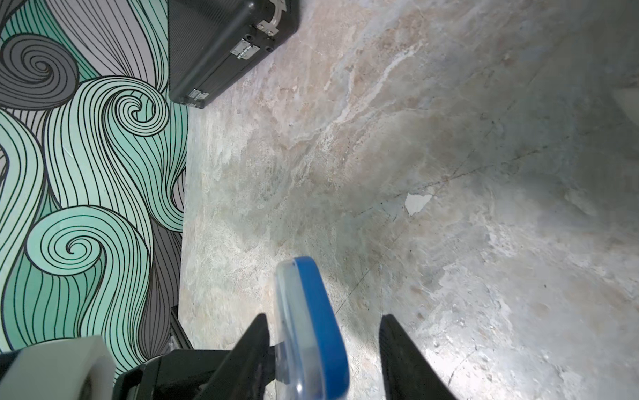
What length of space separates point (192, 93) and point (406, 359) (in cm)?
45.1

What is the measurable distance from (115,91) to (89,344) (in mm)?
591

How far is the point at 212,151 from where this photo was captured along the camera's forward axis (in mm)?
440

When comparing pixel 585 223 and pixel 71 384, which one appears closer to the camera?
pixel 71 384

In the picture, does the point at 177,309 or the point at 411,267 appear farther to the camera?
the point at 177,309

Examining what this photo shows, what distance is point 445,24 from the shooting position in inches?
6.32

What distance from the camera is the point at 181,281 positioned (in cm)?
55.5

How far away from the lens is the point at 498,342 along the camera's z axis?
5.64 inches

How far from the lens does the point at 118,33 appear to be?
1.594 feet

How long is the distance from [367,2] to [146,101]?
55.5 centimetres

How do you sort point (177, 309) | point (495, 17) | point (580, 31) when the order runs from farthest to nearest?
1. point (177, 309)
2. point (495, 17)
3. point (580, 31)

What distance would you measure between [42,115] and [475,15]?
68.7 centimetres

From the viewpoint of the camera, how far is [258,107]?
1.076 ft

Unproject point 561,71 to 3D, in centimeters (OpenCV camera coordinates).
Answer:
(12.8, -6.4, 12.3)

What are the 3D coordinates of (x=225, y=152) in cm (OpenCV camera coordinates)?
(-16.0, -7.6, 40.2)

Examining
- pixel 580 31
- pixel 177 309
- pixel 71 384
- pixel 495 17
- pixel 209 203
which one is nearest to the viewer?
pixel 71 384

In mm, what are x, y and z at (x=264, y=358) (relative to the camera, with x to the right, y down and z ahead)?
(-21, 56, 90)

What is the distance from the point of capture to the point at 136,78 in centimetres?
51.8

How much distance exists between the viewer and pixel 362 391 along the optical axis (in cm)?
20.7

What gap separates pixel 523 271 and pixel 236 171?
35.3 centimetres

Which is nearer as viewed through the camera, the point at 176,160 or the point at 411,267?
the point at 411,267

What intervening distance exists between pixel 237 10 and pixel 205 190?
30.8cm

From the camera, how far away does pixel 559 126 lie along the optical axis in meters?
0.12
